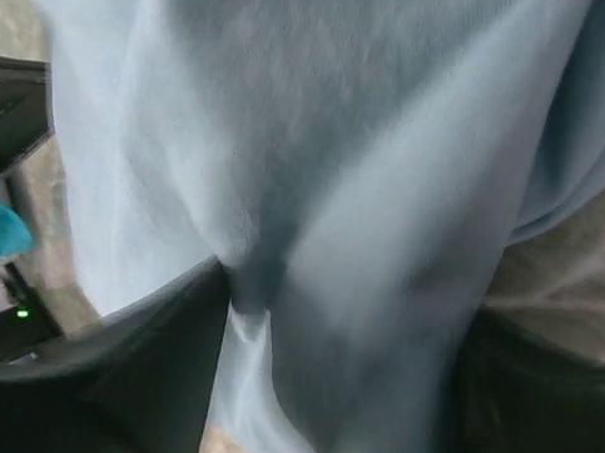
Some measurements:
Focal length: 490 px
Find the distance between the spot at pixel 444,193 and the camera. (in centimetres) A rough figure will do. 9 cm
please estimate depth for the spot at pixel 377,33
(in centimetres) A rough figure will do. 9 cm
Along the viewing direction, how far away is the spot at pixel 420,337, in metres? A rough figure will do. 0.11 m
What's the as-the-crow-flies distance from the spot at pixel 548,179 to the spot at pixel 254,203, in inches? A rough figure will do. 3 in
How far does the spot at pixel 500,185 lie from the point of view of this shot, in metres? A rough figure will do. 0.09 m
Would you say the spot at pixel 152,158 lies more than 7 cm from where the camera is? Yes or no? yes
